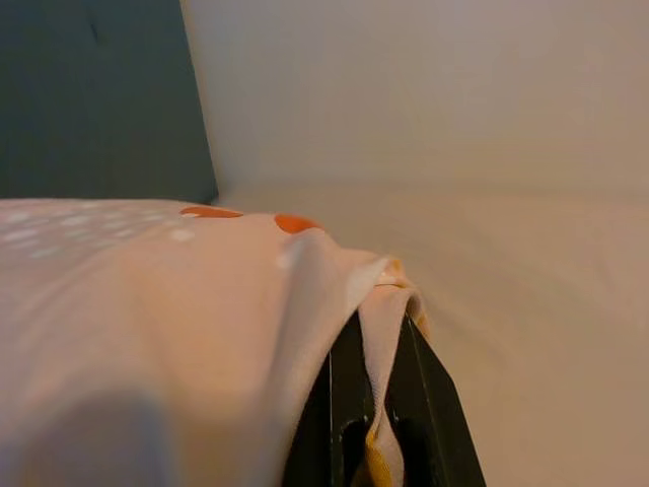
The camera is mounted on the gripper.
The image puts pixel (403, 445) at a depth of 6.5 centimeters.
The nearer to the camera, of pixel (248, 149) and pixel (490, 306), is pixel (490, 306).
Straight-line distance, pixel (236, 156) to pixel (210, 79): 15.7 centimeters.
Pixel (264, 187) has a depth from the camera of 87.5 centimeters.
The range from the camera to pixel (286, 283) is 9.9 centimeters.
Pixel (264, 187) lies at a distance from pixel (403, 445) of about 83.4 centimeters.
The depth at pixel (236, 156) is 86.4 centimeters.
